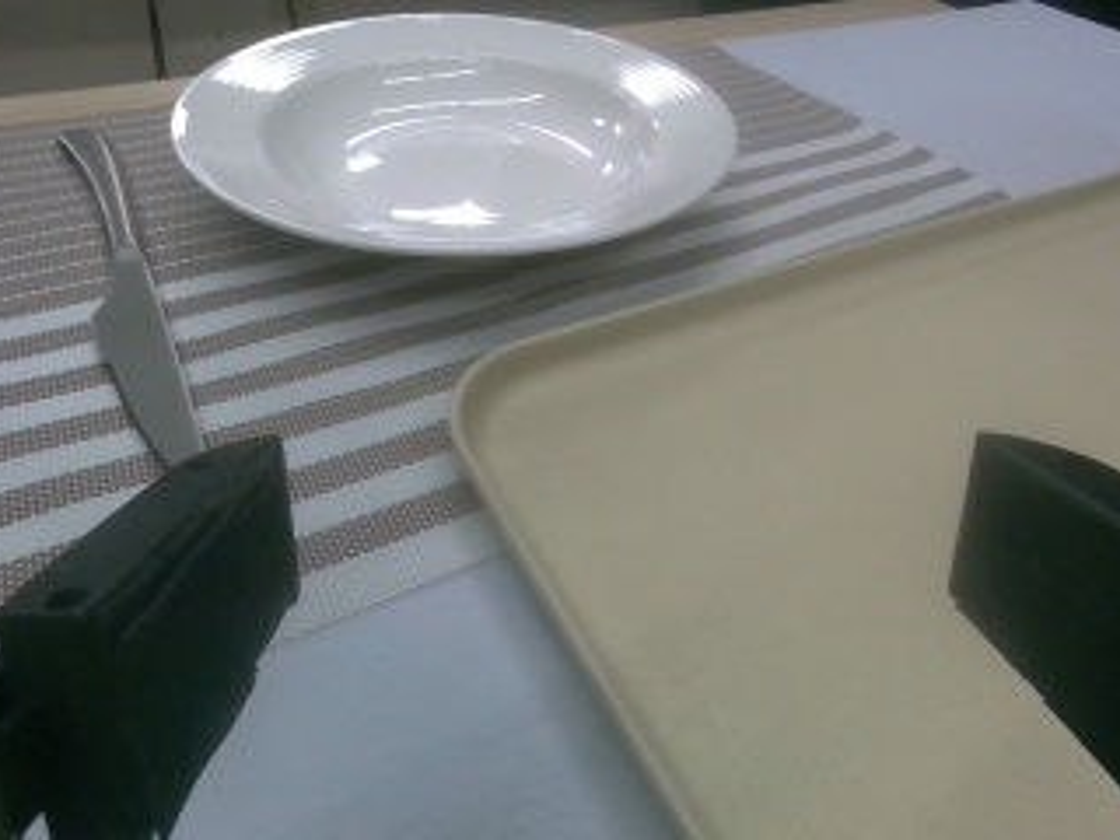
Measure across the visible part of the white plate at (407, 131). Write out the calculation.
Real span ≈ 20.4 cm
Edges: (173, 134), (733, 134)
Apparent span = 733 - 173 = 560 px
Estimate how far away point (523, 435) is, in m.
0.213
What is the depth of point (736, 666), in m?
0.171
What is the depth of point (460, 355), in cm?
23.9
